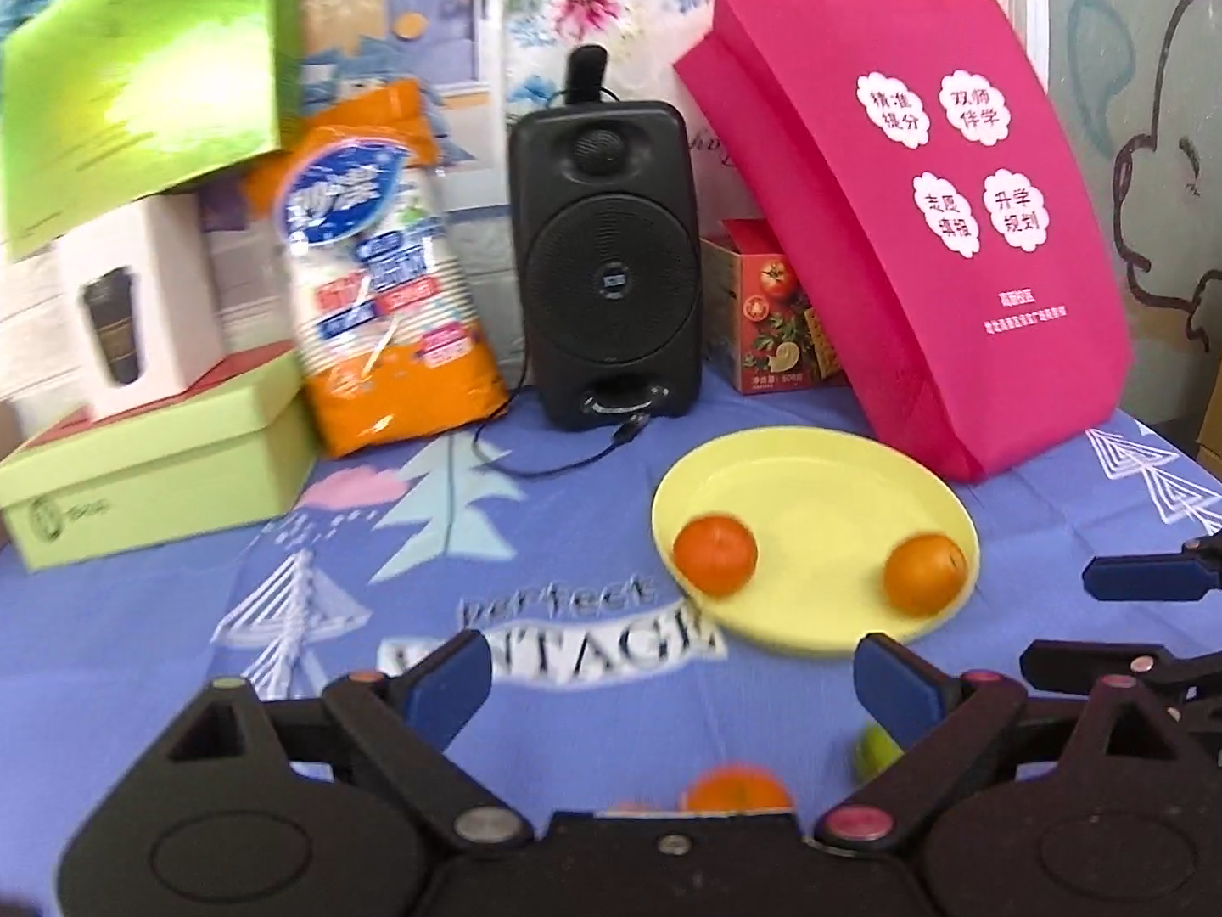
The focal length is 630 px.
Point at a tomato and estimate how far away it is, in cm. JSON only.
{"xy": [715, 548], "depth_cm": 30.2}
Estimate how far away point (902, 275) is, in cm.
36.5
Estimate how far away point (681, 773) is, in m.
0.23
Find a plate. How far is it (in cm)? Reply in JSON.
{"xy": [828, 503], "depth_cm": 37.9}
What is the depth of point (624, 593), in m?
0.32
